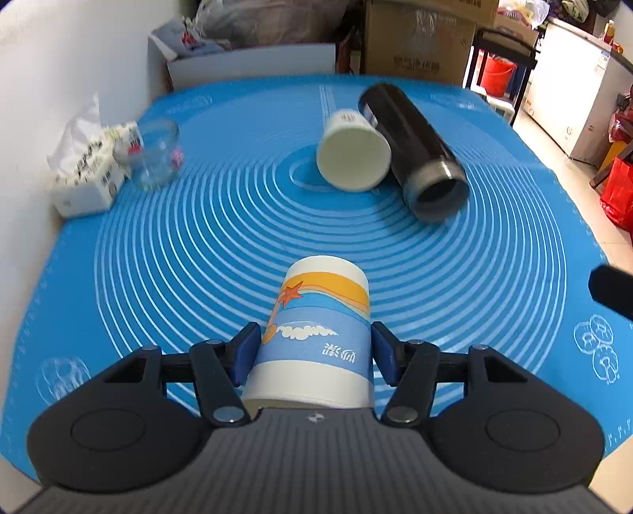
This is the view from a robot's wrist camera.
(1) What's the length of the vector from the printed paper cup seen at (317, 336) to the point at (558, 166)? (in cm) Number only.
Solution: 180
(2) What distance separates the point at (529, 59) from the point at (108, 89)? (in cm) Number only.
Solution: 90
(3) The point at (141, 192) closer than the point at (529, 59)? Yes or no?
Solution: Yes
(4) For this image, determine the depth of the printed paper cup seen at (317, 336). (in cm) Number only.
Solution: 11
